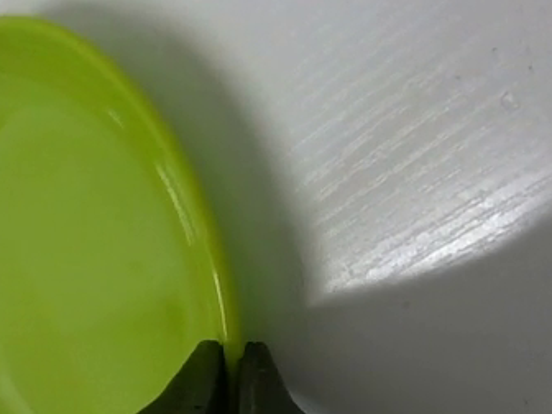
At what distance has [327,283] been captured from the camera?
13.5cm

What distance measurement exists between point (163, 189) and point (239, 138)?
0.02 metres

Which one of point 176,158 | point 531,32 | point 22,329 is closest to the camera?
point 531,32

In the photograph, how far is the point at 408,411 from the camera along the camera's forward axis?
0.13 meters

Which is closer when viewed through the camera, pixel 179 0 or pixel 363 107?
pixel 363 107

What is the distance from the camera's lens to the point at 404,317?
125 mm

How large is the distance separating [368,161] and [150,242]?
0.199 ft

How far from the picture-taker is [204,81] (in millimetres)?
149

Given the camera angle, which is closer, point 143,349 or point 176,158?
point 176,158

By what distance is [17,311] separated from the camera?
202mm

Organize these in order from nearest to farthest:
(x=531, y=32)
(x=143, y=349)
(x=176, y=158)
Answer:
1. (x=531, y=32)
2. (x=176, y=158)
3. (x=143, y=349)

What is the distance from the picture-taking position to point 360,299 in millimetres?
131

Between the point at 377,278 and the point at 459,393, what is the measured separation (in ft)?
0.09

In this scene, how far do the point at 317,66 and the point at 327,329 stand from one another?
5.4 cm

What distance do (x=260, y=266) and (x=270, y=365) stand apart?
0.03m

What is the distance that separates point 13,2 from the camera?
18.8 cm

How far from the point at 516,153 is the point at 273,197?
52 millimetres

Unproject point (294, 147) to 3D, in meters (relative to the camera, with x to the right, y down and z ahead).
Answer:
(0.004, -0.012, 0.136)

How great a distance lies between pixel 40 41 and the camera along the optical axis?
161 mm

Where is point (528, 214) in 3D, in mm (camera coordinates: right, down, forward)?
(42, 1, 110)

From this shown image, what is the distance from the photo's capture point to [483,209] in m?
0.11

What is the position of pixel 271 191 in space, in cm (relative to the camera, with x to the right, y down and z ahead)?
(-0.1, -0.3, 14.1)

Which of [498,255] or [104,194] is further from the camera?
[104,194]
